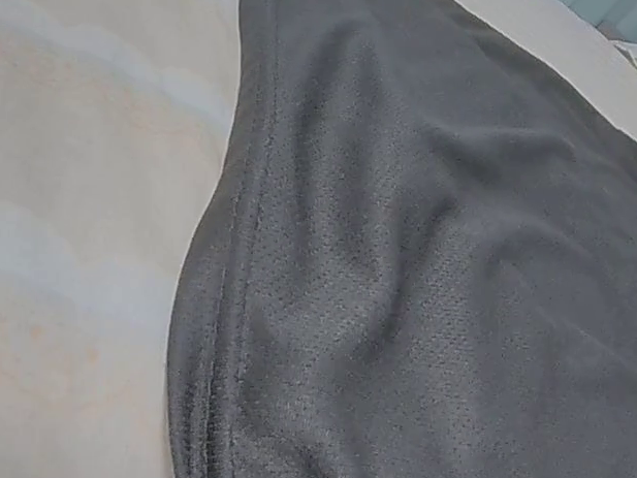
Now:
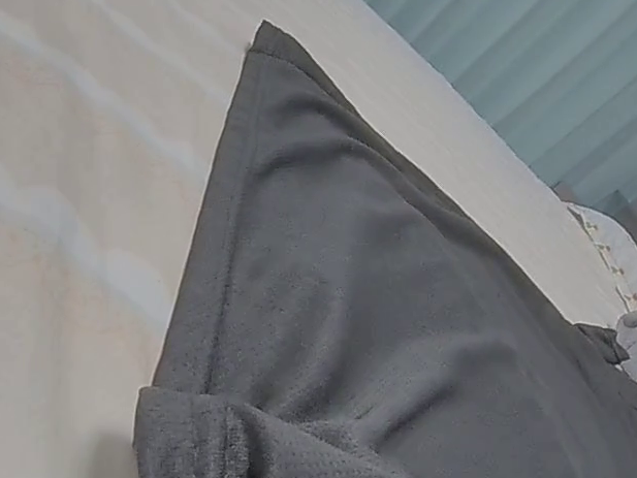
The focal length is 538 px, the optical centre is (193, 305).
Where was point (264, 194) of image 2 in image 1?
[295, 11]
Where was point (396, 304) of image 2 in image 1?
[449, 108]
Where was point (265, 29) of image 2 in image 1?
out of view
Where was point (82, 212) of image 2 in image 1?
[129, 39]
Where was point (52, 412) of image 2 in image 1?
[135, 199]
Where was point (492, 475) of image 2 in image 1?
[569, 265]
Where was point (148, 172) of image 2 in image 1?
[184, 6]
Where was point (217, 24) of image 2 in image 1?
out of view
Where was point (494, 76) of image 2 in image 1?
out of view
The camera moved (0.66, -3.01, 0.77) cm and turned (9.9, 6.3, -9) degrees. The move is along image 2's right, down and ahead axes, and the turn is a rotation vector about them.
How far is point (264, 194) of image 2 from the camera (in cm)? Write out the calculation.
In image 1: (295, 11)
Lens distortion: too large to triangulate
Depth ≈ 22.4 cm
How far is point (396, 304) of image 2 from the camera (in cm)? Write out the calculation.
In image 1: (449, 108)
Lens distortion: too large to triangulate
Depth ≈ 22.8 cm
